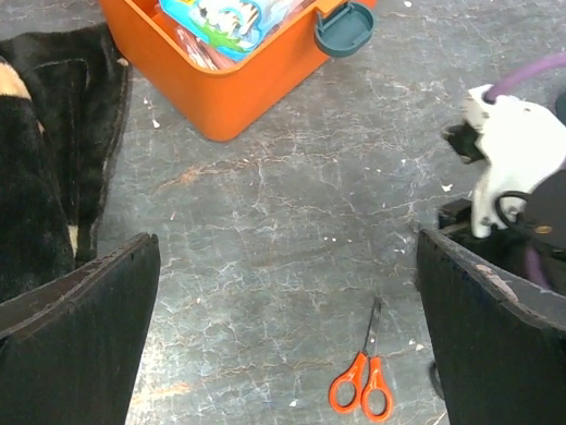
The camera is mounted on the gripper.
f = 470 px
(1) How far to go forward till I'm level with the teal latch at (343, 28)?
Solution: 0.224 metres.
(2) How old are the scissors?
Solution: The photo can't show how old the scissors are.
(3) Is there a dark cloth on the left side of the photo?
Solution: Yes, a dark cloth lies on the left side.
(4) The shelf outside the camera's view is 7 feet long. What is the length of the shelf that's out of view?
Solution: The shelf is 7 feet long.
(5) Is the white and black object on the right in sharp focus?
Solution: No, it looks blurry.
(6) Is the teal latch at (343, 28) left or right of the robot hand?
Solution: Right.
